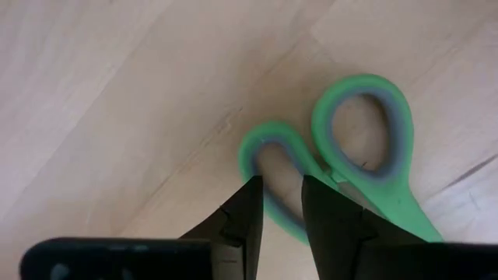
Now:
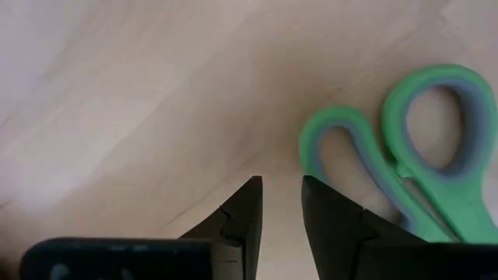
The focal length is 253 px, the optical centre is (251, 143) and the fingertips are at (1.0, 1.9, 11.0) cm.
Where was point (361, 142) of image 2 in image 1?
[294, 153]
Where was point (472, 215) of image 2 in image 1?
[407, 211]
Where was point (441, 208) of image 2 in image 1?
[377, 207]
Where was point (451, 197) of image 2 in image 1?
[384, 197]
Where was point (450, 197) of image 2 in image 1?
[383, 198]
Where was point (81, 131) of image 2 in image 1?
out of view
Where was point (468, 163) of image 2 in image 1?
[394, 164]
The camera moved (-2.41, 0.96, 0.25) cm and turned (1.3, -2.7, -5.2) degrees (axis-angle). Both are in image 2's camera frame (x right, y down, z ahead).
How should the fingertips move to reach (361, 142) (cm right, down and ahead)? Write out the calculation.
Same point in image 1: (294, 153)
Lens distortion: small
With the camera's turn undone = (294, 153) rotated by (-1.3, 2.7, 5.2) degrees = (305, 163)
Shift in x = 305 - 361 = -56 px
Pixels from centre = 305 - 251 = 54 px
Depth = (focal length * move right - pixels from centre * move ahead) / shift = (253 * (-2.41) - 54 * 0.25) / (-56) = (-609.73 - 13.5) / (-56) = -623.23 / (-56) = 11.1 cm
Right of the camera = (x - centre x) * depth / focal length = (361 - 251) * 11.1 / 253 = 4.8 cm
Down from the camera = (y - centre y) * depth / focal length = (142 - 143) * 11.1 / 253 = 0.0 cm
From the fingertips = (right, down, depth) - fingertips = (4.8, 0.0, 11.1) - (1.0, 1.9, 11.0) = (3.8, -1.9, 0.1) cm
Would closing now pinch that exact spot? maybe
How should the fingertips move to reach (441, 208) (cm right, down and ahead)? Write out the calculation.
Same point in image 1: (377, 207)
Lens distortion: small
With the camera's turn undone = (377, 207) rotated by (-1.3, 2.7, 5.2) degrees = (386, 227)
Shift in x = 386 - 441 = -55 px
Pixels from centre = 386 - 251 = 135 px
Depth = (focal length * move right - pixels from centre * move ahead) / shift = (253 * (-2.41) - 135 * 0.25) / (-55) = (-609.73 - 33.75) / (-55) = -643.48 / (-55) = 11.7 cm
Right of the camera = (x - centre x) * depth / focal length = (441 - 251) * 11.7 / 253 = 8.8 cm
Down from the camera = (y - centre y) * depth / focal length = (208 - 143) * 11.7 / 253 = 3.0 cm
From the fingertips = (right, down, depth) - fingertips = (8.8, 3.0, 11.7) - (1.0, 1.9, 11.0) = (7.8, 1.1, 0.7) cm
Would closing now pinch that exact spot? no
